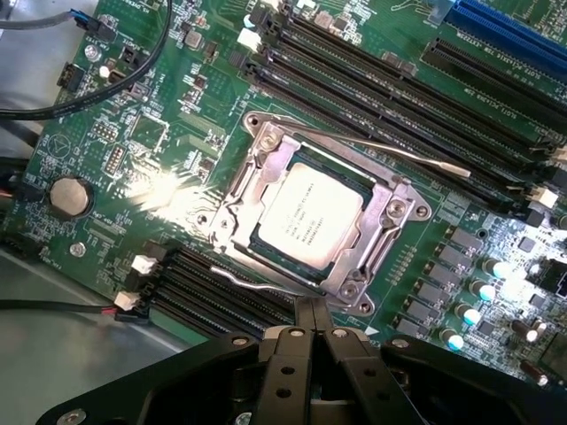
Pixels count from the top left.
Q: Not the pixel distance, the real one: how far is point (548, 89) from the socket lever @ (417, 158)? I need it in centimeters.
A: 6.8 centimeters.
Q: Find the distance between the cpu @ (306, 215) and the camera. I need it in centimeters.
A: 16.5 centimeters.
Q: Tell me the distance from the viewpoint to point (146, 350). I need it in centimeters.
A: 17.5 centimeters.
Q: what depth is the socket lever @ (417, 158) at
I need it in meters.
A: 0.165 meters.
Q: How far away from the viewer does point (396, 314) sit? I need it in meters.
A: 0.175 meters.
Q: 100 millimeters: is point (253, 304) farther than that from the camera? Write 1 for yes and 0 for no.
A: 1
